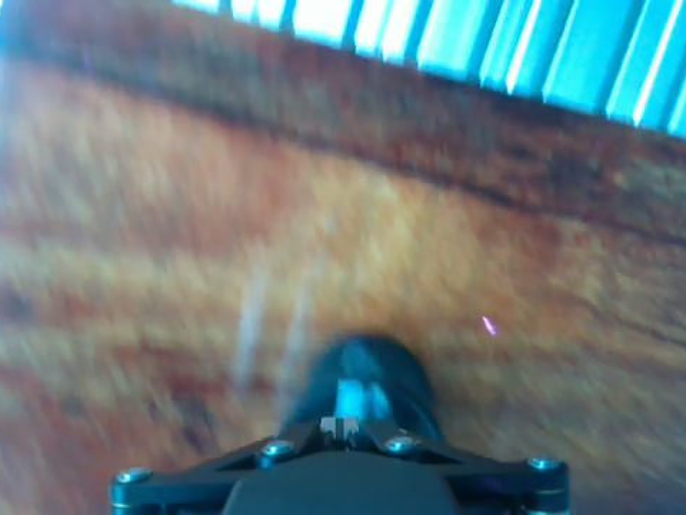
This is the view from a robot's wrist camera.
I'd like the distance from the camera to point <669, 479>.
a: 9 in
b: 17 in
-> b
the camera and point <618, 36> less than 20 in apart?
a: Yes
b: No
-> a
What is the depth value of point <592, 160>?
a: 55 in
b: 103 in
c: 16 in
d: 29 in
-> c
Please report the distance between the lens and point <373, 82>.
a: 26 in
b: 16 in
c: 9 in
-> b
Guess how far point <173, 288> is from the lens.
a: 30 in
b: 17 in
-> b
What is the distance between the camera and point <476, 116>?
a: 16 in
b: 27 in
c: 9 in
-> a
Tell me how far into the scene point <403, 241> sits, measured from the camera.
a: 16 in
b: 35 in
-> a
